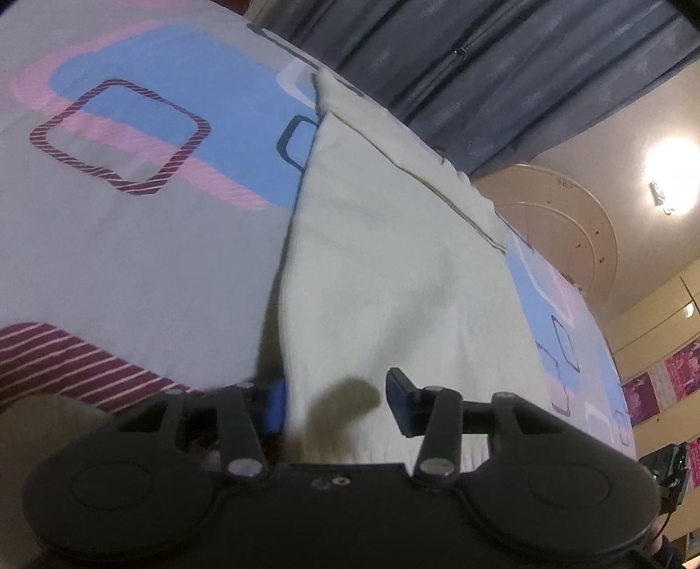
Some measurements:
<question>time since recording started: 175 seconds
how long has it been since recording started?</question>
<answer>175 seconds</answer>
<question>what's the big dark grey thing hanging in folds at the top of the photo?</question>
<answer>it's a curtain.</answer>
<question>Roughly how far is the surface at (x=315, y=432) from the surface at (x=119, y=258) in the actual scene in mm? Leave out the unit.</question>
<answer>115</answer>
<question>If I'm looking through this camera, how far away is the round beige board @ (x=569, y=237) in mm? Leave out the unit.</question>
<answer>1561</answer>
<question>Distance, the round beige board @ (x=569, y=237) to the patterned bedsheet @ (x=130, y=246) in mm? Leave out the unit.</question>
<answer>2061</answer>
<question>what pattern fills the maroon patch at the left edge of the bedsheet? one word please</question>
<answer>stripes</answer>
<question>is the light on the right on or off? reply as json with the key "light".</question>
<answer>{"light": "on"}</answer>
